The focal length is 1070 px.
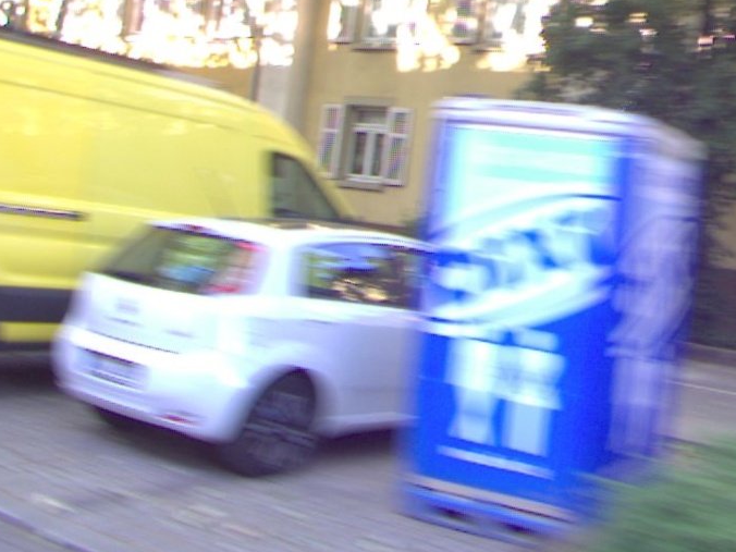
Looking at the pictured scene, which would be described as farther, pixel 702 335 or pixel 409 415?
pixel 702 335

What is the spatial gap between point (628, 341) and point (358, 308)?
205cm

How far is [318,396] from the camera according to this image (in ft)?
22.7

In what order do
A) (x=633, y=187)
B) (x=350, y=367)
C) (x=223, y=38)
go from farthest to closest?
(x=223, y=38), (x=350, y=367), (x=633, y=187)

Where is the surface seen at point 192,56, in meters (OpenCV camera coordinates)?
(-4.05, -5.10, 27.32)

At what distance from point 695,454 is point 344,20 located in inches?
707

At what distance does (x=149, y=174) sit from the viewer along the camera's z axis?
8886mm

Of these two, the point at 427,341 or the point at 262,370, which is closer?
the point at 427,341

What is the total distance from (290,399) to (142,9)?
80.7 ft

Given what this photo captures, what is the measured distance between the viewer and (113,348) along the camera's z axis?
6.79 metres

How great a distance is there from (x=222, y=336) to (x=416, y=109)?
17.0m

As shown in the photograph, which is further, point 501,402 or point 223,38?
point 223,38

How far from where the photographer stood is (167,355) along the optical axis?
21.4ft

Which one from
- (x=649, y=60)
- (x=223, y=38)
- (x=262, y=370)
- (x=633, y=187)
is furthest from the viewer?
(x=223, y=38)

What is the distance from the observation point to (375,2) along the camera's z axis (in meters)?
24.3

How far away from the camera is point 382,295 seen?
7.30 meters

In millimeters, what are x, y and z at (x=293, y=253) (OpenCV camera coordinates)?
(-425, -137, 6867)

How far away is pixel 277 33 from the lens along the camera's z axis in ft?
82.7

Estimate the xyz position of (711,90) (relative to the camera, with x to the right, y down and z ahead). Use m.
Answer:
(4.40, -2.31, 13.32)

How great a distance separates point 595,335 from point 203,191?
4638 mm

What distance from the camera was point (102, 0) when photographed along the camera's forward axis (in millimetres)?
29950

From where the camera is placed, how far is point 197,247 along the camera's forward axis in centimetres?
688

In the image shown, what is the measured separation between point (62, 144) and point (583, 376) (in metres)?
4.57
